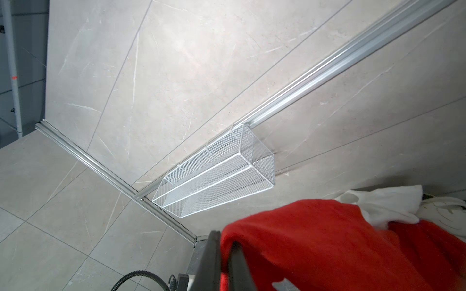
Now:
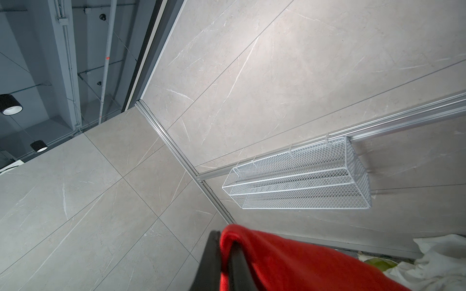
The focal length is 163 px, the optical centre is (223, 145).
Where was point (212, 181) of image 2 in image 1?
[153, 195]
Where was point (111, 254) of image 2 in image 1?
out of view
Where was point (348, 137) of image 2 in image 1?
[247, 123]
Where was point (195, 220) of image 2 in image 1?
[140, 243]
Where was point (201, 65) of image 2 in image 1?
[93, 70]
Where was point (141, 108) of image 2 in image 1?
[45, 131]
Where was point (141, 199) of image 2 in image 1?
[59, 241]
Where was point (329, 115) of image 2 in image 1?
[229, 105]
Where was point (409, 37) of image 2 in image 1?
[261, 22]
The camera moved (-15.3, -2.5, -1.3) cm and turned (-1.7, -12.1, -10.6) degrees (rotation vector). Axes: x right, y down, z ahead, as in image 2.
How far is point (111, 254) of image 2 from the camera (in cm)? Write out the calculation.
In image 1: out of view, so can't triangulate
Depth ≈ 67.5 cm
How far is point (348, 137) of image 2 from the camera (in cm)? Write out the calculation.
In image 1: (247, 123)
Lens distortion: small
With the camera's turn undone = (247, 123) rotated by (1.7, 12.1, 10.6) degrees = (288, 125)
Shift in x = 288 - 348 = -60 px
Pixels from centre = 288 - 223 = 65 px
Depth = (focal length × move right - pixels from centre × move ahead) / shift = (163 × (-15.3) - 65 × (-1.3)) / (-60) = (-2493.9 - (-84.5)) / (-60) = -2409.4 / (-60) = 40.2 cm
